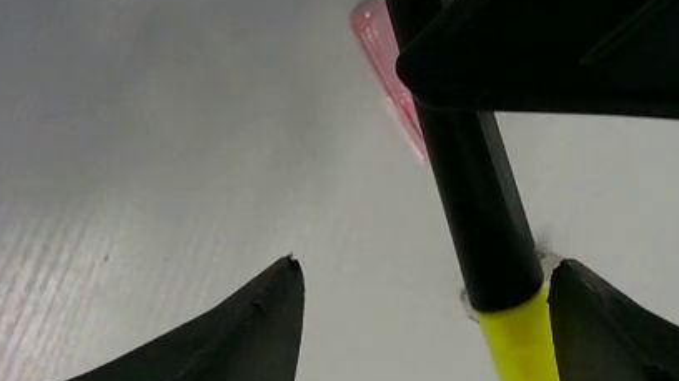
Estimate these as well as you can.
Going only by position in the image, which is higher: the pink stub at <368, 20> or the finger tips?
the pink stub at <368, 20>
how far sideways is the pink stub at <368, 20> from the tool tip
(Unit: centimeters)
left: 2.5 cm
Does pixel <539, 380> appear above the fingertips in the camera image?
no
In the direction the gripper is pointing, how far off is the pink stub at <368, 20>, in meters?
approximately 0.148 m
